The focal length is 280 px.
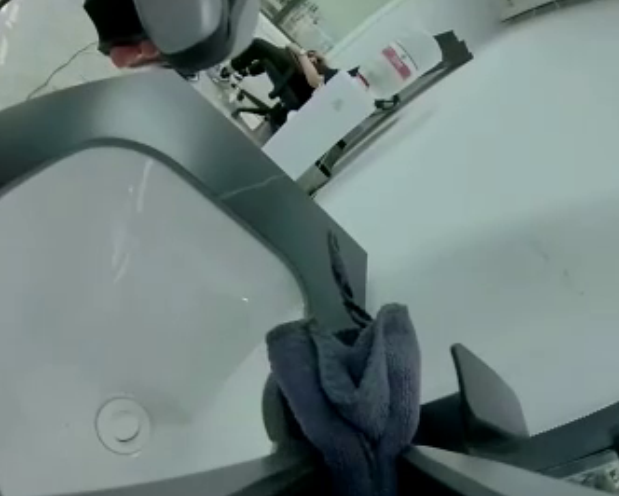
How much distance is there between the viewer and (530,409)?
246mm

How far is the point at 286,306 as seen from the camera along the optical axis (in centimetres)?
34.5

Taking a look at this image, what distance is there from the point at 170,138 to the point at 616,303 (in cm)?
53.3

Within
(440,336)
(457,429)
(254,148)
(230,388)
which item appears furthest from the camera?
(254,148)

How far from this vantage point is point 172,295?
26.1 cm

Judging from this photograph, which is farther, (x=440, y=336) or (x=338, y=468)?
(x=440, y=336)

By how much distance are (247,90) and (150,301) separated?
281.7cm

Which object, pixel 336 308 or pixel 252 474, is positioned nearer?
pixel 252 474

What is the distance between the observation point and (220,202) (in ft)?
1.18

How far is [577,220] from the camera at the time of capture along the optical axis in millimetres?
259

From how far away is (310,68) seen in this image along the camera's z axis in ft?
6.49

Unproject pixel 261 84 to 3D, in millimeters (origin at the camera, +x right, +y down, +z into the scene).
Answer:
(-492, -1564, 2671)

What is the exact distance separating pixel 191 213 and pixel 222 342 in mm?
153

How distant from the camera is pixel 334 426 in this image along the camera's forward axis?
85mm

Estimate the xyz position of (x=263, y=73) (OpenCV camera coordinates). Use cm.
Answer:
(-47.0, -163.5, 258.7)

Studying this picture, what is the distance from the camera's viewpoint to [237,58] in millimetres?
2158

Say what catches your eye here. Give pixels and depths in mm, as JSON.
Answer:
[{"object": "dark grey cloth", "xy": [342, 379], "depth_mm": 92}]

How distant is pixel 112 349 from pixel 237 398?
11.3 centimetres
